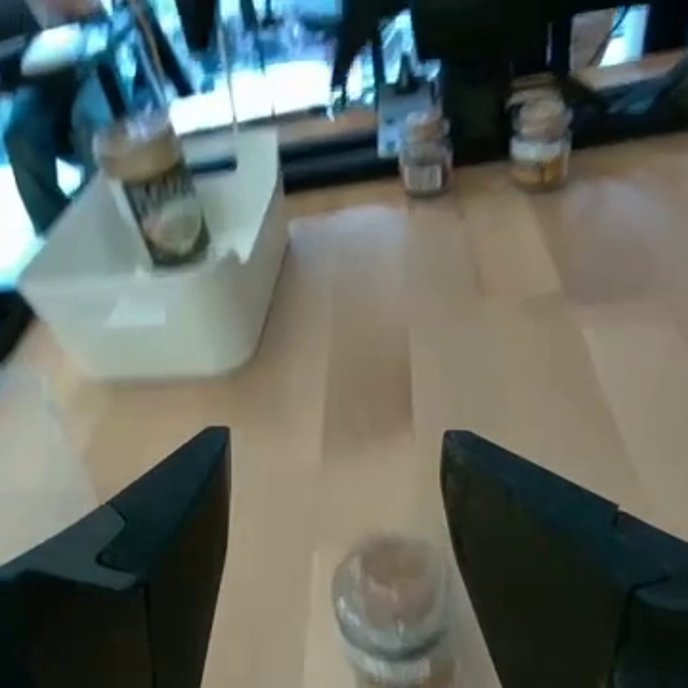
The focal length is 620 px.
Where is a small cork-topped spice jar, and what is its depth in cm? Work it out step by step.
Pixel: (387, 591)
Endpoints: (337, 619), (445, 608)
Size in the image = sqrt((445 - 337)^2 + (619 - 608)^2) = 109 px
True size ≈ 3.4 cm
Depth = focal length * true size / size in the image = 620 * 3.4 / 109 = 19.3 cm
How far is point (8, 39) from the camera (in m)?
2.011
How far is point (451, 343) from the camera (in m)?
0.357
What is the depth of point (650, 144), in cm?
47.1
